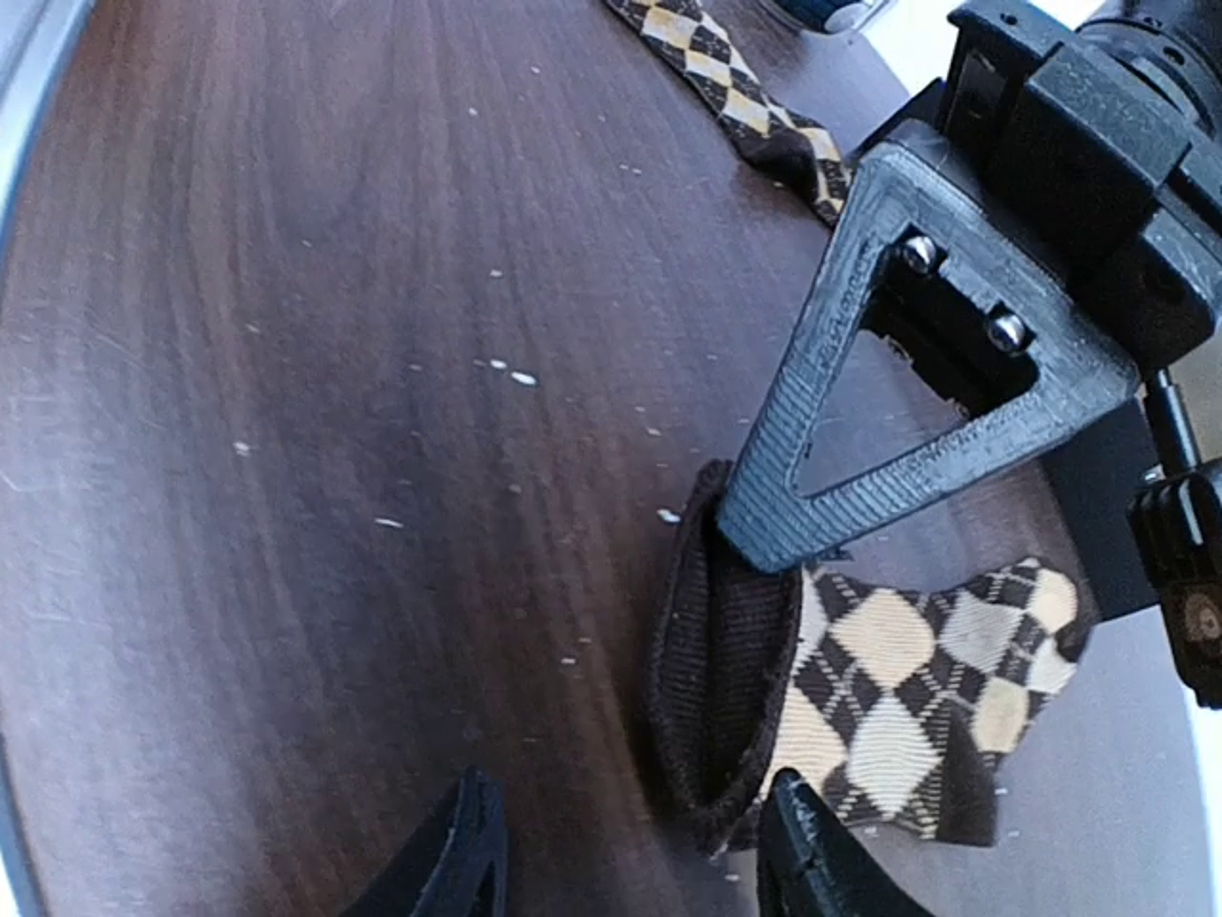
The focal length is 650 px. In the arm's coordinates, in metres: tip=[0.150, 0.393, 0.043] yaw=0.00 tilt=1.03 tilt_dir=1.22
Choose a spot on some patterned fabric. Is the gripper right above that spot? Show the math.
Patterned fabric: at (913, 688)
Going straight down, the gripper lands at: (547, 799)
Gap right in the image ≈ 0.130 m
Gap up in the image ≈ 0.029 m
Image right, in the arm's axes = (cos(yaw), sin(yaw)) = (cos(0.00), sin(0.00)) = (1.000, 0.000)
Image up, in the arm's axes = (-sin(yaw), cos(yaw)) = (0.000, 1.000)
Move = gap right × image right + gap up × image up = 0.130 × (1.000, 0.000) + 0.029 × (0.000, 1.000) = (0.130, 0.029) m
New position = tip + move = (0.150, 0.393) + (0.130, 0.029) = (0.280, 0.422) m
Length of the move = √(0.130² + 0.029²) = 0.133 m
Lined up (within 0.02 m)? 0.133 ≥ 0.02, so no
